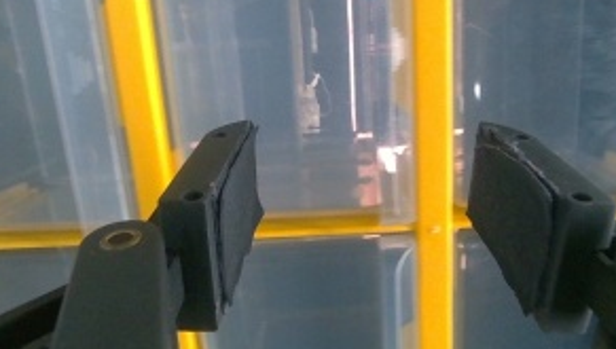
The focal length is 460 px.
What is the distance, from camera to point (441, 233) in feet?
0.51

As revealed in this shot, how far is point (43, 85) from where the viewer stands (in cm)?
15.8

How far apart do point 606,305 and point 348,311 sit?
11.1 cm

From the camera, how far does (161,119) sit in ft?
0.50

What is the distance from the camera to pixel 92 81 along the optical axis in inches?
5.70

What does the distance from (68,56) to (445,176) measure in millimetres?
125

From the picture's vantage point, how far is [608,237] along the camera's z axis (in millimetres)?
74

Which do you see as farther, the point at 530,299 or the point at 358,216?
the point at 358,216

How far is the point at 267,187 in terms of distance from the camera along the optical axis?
164mm

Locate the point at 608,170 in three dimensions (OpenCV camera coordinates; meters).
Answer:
(0.107, -0.002, 0.158)

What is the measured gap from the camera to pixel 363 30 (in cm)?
14.6

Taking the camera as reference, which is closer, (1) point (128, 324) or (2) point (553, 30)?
(1) point (128, 324)

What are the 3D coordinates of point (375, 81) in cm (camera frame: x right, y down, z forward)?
(2.2, -3.1, 14.9)

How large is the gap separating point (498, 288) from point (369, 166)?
0.226ft

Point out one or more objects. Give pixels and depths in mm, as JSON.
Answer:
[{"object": "yellow divider", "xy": [430, 51], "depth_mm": 140}]

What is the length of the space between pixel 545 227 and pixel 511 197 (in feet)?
0.04

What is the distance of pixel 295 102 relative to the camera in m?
0.15

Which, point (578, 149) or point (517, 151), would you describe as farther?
point (578, 149)
